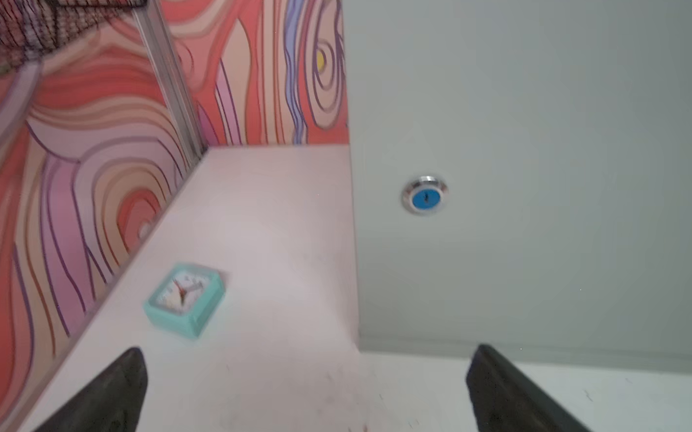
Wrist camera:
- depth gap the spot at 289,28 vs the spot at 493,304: 0.24 m
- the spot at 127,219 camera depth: 0.47 m
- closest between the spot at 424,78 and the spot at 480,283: The spot at 424,78
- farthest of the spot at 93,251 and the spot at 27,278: The spot at 93,251
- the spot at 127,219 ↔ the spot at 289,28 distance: 0.38 m
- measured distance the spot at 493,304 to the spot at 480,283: 0.03 m
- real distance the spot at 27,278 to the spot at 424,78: 0.45 m
